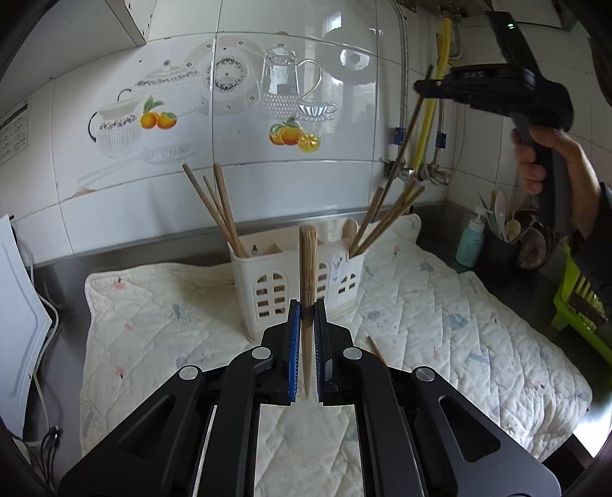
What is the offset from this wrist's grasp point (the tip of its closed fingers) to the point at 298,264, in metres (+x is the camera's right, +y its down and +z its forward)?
(-0.012, -0.014, 0.156)

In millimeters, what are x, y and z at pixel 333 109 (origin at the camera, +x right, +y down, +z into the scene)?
(48, -268, 402)

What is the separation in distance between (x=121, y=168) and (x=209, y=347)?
0.329 m

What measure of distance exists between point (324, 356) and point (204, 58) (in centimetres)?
43.6

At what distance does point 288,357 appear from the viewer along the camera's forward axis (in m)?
0.075

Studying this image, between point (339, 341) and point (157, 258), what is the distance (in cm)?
39.7

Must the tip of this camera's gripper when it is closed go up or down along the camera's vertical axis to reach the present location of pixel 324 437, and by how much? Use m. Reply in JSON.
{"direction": "down", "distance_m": 0.174}

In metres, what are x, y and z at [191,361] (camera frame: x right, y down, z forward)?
(-0.163, 0.160, 0.272)

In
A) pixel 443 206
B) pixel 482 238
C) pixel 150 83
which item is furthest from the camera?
pixel 443 206

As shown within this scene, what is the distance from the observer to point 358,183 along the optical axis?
501 millimetres

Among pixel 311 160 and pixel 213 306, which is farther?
pixel 311 160

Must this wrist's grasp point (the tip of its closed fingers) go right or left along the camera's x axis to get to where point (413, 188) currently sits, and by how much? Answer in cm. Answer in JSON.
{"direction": "right", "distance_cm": 12.7}

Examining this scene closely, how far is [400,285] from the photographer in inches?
18.00

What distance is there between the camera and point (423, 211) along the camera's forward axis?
0.594 m

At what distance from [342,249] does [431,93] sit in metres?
0.231

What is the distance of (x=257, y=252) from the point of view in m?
0.322

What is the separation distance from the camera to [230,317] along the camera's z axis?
36.0 cm

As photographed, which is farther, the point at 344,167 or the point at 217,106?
the point at 344,167

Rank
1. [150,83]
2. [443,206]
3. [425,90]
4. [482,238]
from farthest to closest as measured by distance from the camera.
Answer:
[443,206] → [482,238] → [150,83] → [425,90]

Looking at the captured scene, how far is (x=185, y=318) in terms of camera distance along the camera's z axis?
1.133 feet

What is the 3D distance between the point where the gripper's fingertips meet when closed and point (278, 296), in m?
0.176

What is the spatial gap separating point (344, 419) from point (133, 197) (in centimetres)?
46.0

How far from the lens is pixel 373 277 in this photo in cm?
47.8

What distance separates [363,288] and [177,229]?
0.370 metres

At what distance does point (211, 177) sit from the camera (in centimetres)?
37.2

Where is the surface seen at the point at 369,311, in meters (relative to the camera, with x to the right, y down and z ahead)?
(0.106, 0.110, 0.389)

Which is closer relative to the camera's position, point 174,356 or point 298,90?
point 174,356
